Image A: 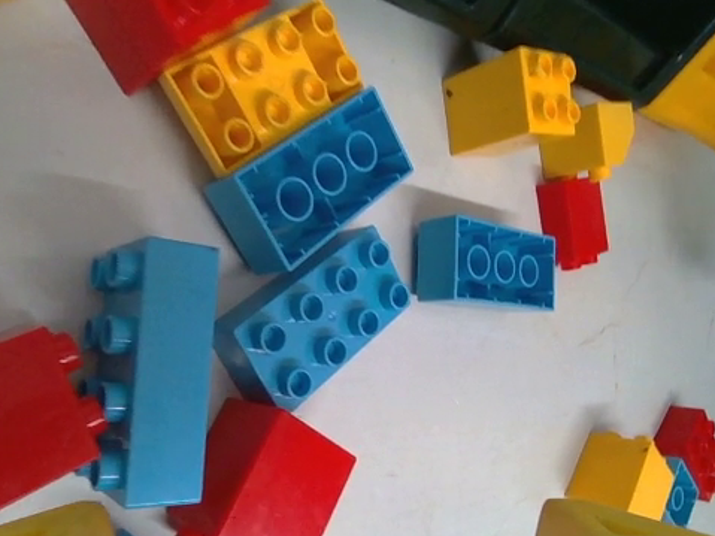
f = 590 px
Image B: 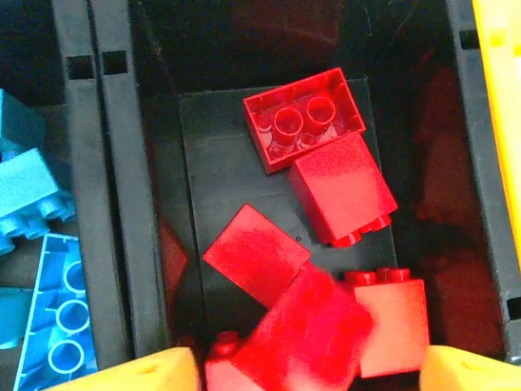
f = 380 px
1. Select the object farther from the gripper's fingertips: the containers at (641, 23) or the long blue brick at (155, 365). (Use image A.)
containers
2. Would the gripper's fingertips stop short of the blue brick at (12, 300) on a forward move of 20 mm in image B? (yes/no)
Yes
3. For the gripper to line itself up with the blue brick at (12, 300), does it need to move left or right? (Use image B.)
left
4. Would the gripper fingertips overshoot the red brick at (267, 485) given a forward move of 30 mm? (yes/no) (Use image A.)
No
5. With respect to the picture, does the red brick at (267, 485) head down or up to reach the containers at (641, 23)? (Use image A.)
up
